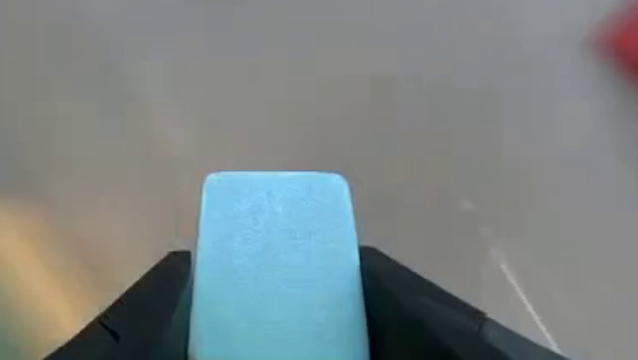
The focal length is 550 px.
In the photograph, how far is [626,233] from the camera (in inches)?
8.05

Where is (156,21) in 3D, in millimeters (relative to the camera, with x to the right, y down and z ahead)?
(-62, -61, 205)

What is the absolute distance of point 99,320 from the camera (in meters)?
0.071

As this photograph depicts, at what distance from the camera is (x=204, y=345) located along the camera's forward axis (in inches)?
3.29

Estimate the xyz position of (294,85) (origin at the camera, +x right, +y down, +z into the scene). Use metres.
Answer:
(-0.010, -0.034, 0.204)

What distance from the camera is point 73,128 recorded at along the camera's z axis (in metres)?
0.206

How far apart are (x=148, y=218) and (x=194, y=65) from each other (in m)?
0.061

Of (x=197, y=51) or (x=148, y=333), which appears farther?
(x=197, y=51)

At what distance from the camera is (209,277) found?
92mm

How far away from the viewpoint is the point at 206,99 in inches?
8.07

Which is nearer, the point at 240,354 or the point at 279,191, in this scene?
the point at 240,354

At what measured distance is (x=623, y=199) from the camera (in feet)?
0.672

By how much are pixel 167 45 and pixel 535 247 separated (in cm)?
15.1

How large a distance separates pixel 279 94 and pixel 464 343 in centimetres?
14.5

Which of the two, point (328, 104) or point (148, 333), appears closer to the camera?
point (148, 333)

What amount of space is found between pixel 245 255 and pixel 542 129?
144mm

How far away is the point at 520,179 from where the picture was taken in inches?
8.09
